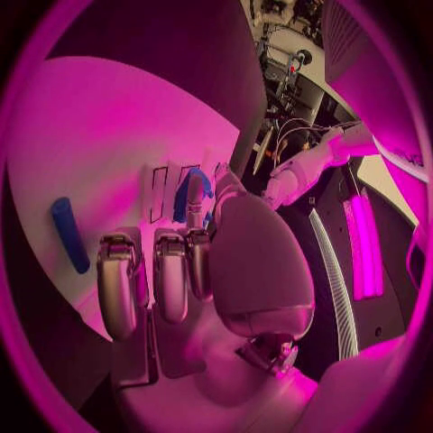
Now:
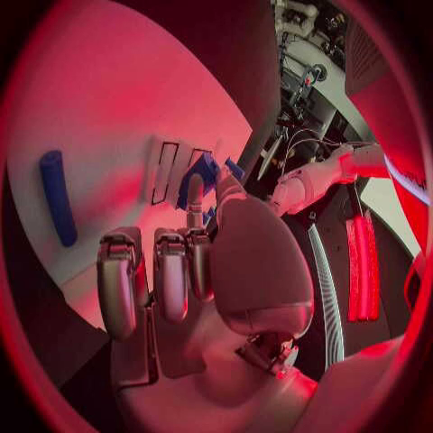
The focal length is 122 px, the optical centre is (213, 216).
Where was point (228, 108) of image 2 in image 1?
[212, 119]
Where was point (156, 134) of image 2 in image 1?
[147, 163]
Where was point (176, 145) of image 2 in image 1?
[165, 168]
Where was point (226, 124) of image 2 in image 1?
[212, 134]
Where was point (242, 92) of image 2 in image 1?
[223, 100]
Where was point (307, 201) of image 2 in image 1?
[300, 191]
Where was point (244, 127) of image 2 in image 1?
[231, 132]
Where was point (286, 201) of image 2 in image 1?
[279, 194]
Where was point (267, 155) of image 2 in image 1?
[260, 148]
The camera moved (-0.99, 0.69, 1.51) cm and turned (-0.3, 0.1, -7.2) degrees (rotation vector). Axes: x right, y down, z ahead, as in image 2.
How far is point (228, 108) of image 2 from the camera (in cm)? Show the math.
In image 1: (212, 119)
Lens distortion: too large to triangulate
Estimated depth ~ 15.8 cm
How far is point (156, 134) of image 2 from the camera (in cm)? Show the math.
In image 1: (147, 163)
Lens distortion: too large to triangulate
Estimated depth ~ 9.4 cm
